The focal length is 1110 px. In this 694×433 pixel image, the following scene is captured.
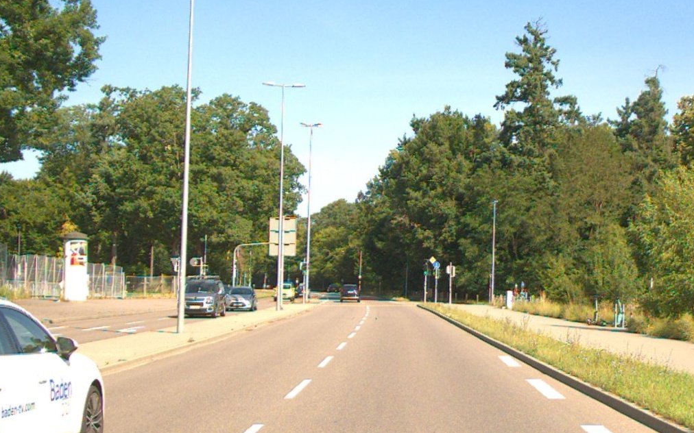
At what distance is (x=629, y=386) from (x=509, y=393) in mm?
1902

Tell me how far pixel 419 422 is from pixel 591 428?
6.45 ft

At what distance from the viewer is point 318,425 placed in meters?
12.3

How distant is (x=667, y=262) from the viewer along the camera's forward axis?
126ft

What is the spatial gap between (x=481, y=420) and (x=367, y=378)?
6034mm

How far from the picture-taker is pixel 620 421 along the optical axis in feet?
40.4

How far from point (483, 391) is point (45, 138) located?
4212cm

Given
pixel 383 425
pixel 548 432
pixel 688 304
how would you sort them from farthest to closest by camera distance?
pixel 688 304 > pixel 383 425 > pixel 548 432

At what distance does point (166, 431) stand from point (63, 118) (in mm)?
44451

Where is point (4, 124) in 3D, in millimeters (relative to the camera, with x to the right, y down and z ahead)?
(-16099, -4113, 54301)

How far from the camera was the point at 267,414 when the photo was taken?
13514mm

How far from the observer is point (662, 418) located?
11.8 metres

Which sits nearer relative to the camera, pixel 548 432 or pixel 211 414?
pixel 548 432

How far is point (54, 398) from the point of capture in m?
9.02

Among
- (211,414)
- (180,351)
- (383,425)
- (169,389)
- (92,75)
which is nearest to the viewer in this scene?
(383,425)

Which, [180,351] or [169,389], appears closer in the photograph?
[169,389]

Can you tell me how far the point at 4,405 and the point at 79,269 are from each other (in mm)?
63664

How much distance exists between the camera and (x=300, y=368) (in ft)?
68.2

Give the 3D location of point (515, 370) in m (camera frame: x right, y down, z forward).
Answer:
(3.05, 2.66, 19.86)

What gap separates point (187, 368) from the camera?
21395mm

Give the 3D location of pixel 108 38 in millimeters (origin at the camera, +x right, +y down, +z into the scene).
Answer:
(-11772, -8398, 56730)

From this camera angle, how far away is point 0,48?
55.8 m

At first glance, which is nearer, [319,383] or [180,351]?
[319,383]
